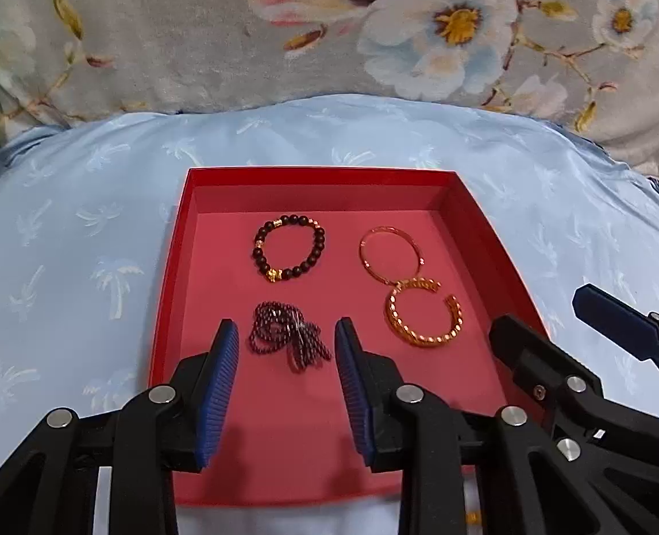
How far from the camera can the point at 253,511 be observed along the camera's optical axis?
0.528 ft

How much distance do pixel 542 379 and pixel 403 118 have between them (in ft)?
1.174

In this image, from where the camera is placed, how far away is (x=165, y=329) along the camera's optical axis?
0.186 metres

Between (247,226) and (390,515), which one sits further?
(247,226)

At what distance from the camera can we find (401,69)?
0.413 m

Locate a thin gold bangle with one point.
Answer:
(392, 254)

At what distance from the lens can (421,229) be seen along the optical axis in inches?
12.63

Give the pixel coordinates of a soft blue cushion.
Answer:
(55, 236)

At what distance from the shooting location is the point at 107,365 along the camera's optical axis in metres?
0.195

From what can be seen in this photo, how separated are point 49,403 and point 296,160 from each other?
0.308m

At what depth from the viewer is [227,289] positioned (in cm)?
25.3

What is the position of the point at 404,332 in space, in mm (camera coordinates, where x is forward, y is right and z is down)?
(246, 54, 46)

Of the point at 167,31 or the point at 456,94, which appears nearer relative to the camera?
the point at 167,31

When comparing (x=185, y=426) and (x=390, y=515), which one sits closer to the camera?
(x=185, y=426)

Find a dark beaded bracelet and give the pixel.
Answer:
[289, 250]

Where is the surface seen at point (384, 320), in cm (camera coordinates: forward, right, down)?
(25.6, 4.1, 3.9)

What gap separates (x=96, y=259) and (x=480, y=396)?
1.020ft

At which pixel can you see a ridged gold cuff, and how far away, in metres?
(426, 316), 0.262 metres

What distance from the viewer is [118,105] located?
374 mm

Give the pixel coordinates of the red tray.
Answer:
(486, 230)

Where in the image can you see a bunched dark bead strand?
(289, 334)

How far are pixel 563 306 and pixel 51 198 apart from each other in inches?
20.20

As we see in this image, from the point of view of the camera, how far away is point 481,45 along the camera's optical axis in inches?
14.89
